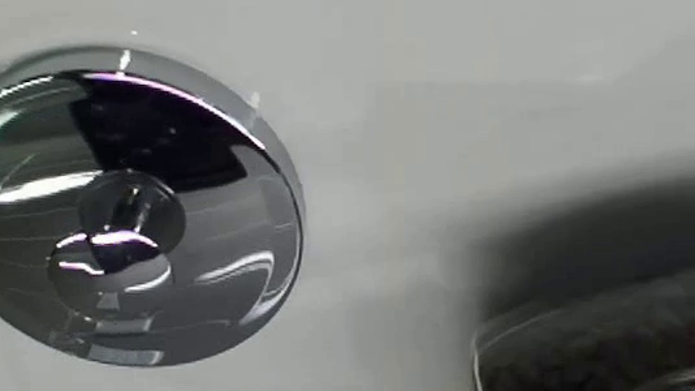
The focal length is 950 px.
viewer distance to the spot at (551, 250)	37 cm
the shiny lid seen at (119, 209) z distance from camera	34 cm
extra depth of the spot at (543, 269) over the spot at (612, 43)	5 cm
